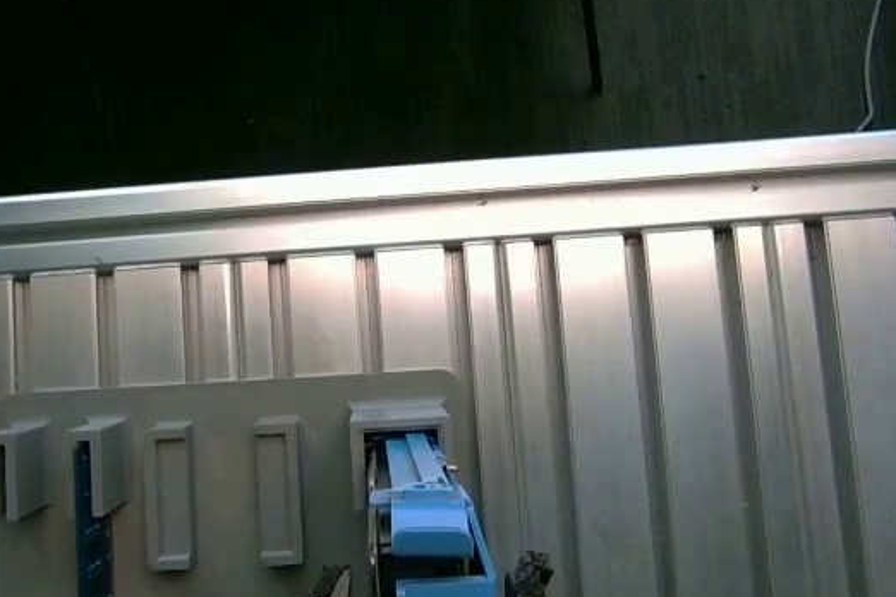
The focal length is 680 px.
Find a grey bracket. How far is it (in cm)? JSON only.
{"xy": [169, 441], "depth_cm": 28.4}
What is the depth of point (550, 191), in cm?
30.1
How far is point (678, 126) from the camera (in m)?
1.055
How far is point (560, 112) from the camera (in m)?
1.060
